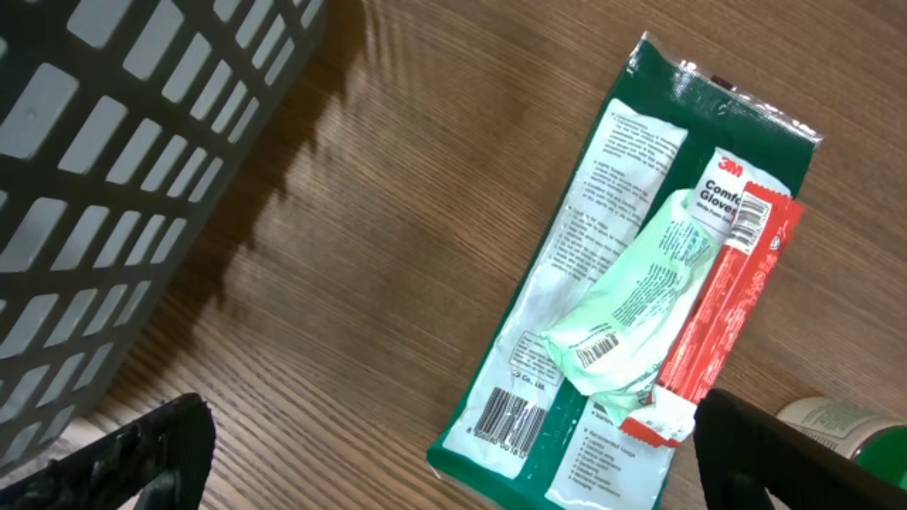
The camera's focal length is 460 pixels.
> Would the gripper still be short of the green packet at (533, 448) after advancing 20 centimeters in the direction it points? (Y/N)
N
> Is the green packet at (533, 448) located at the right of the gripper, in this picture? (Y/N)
Y
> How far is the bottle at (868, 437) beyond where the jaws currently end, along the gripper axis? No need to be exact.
approx. 4 inches
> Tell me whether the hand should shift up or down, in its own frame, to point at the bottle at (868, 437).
down
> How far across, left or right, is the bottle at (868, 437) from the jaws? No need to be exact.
8 inches right
